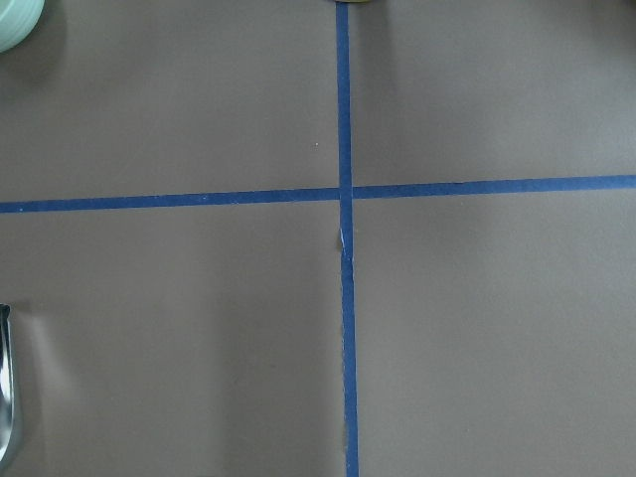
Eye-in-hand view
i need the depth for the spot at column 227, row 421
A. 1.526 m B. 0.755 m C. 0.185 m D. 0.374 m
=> D
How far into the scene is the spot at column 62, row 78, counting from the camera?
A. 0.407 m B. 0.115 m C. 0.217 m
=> A
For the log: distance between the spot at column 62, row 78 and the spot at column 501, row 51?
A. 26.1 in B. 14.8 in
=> B
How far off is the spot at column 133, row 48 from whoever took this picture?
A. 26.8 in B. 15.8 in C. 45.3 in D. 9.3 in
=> B
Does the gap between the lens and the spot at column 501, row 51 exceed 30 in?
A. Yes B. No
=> B
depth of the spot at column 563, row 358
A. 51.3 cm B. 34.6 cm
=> B
